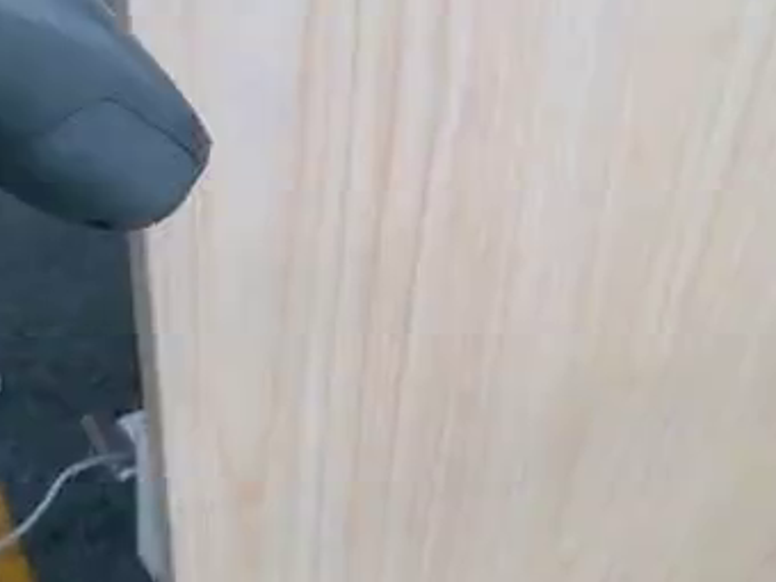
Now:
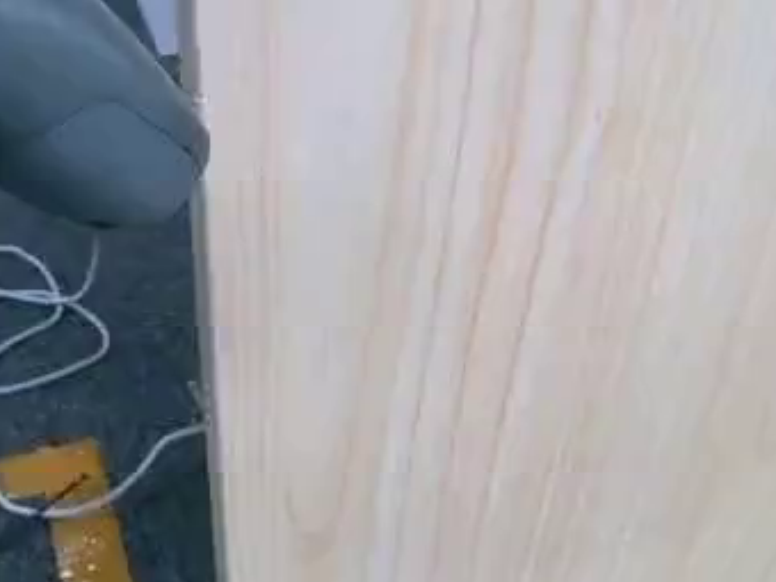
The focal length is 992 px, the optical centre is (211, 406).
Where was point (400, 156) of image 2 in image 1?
[302, 123]
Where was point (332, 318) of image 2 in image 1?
[252, 274]
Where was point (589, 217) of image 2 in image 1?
[461, 175]
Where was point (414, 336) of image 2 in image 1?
[322, 288]
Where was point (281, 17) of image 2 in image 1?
[198, 1]
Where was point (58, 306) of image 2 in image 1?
out of view
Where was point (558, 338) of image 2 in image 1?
[443, 287]
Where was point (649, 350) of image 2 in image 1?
[520, 295]
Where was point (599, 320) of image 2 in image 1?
[476, 269]
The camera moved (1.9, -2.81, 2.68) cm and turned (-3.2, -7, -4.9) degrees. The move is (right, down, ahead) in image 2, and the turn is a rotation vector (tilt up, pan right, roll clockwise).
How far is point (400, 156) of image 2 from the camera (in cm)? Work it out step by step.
Match in image 1: (302, 123)
Lens distortion: small
Without the rotation = (302, 123) rotated by (3.2, 7, 4.9) degrees = (456, 70)
Shift in y = 70 - 156 = -86 px
Pixels from centre = 70 - 406 = -336 px
Depth = (focal length * move down - pixels from centre * move ahead) / shift = (992 * (-2.81) - (-336) * 2.68) / (-86) = (-2787.52 - (-900.48)) / (-86) = -1887.04 / (-86) = 21.9 cm
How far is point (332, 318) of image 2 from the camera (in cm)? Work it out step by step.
Match in image 1: (252, 274)
Lens distortion: small
Without the rotation = (252, 274) rotated by (3.2, 7, 4.9) degrees = (389, 224)
Shift in y = 224 - 318 = -94 px
Pixels from centre = 224 - 406 = -182 px
Depth = (focal length * move down - pixels from centre * move ahead) / shift = (992 * (-2.81) - (-182) * 2.68) / (-94) = (-2787.52 - (-487.76)) / (-94) = -2299.76 / (-94) = 24.5 cm
